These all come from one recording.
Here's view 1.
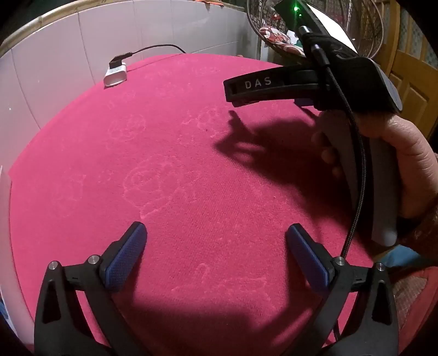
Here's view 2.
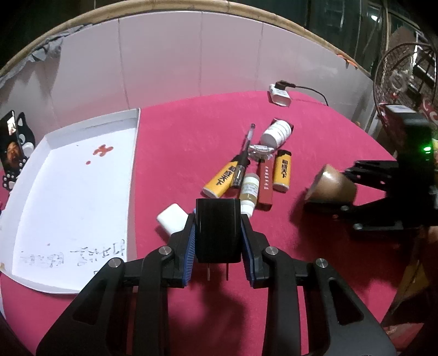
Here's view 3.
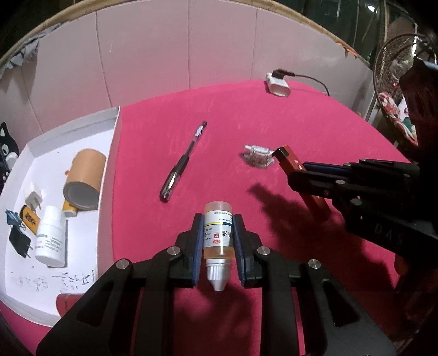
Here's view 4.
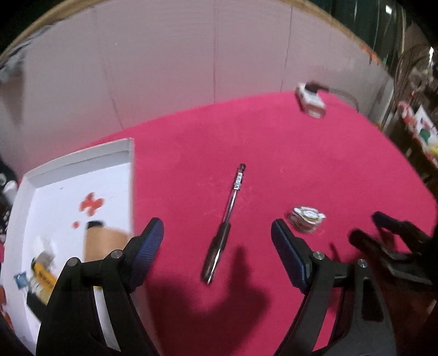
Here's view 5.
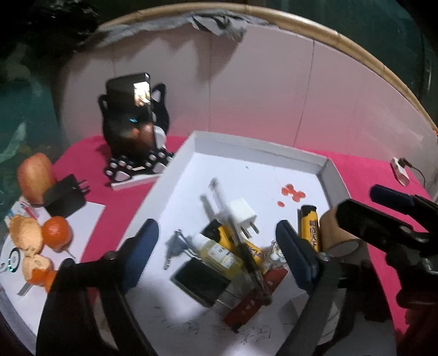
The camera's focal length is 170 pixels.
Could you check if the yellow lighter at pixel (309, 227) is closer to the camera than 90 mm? No.
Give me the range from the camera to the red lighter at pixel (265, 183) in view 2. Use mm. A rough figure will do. 201 mm.
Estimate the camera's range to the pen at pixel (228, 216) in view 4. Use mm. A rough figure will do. 176 mm.
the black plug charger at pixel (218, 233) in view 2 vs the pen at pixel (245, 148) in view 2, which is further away The pen.
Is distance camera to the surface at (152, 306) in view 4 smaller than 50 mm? No.
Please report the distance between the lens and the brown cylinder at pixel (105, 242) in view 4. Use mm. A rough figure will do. 108 mm.
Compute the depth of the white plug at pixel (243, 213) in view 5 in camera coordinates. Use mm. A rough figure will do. 173 mm.
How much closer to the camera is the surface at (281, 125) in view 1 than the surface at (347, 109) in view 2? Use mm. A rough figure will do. 734 mm.
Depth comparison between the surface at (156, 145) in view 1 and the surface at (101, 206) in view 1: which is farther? The surface at (156, 145) in view 1.
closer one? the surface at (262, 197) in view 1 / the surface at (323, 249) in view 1 The surface at (323, 249) in view 1.
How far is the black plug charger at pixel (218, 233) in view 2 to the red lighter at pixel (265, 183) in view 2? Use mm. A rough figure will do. 118 mm.
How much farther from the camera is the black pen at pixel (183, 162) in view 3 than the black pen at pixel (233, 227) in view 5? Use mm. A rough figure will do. 26 mm.
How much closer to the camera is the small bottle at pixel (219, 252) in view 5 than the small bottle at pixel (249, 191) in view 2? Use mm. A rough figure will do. 38 mm.
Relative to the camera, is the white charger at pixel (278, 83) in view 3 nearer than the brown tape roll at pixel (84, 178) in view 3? No.
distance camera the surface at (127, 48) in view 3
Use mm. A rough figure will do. 232 mm.
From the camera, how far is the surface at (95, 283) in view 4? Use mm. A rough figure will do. 56 mm.
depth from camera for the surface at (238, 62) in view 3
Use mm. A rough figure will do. 378 mm.
